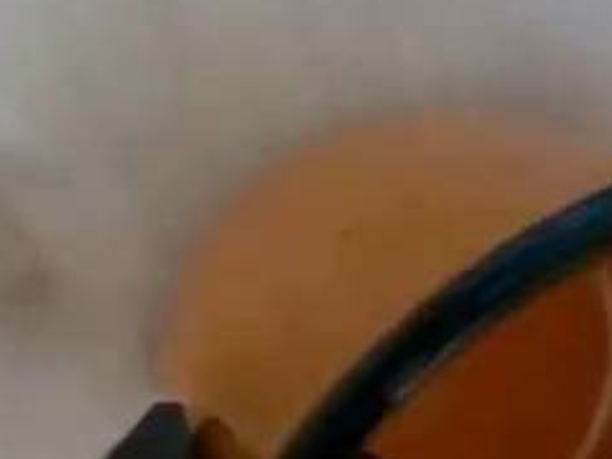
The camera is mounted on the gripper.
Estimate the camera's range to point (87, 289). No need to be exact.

In this image, the depth of point (87, 289) is roughly 6 in.

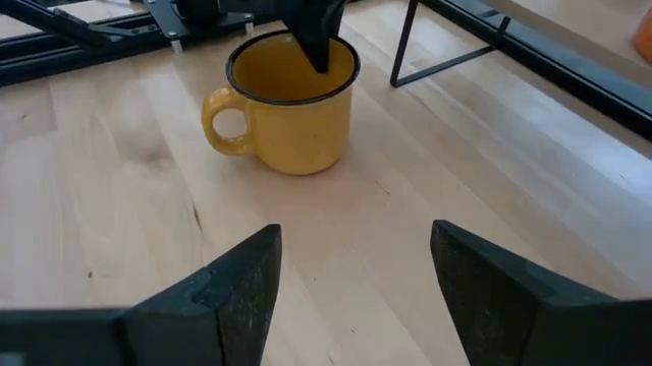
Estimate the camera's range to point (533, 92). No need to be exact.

In this image, the depth of point (533, 92) is roughly 17 in.

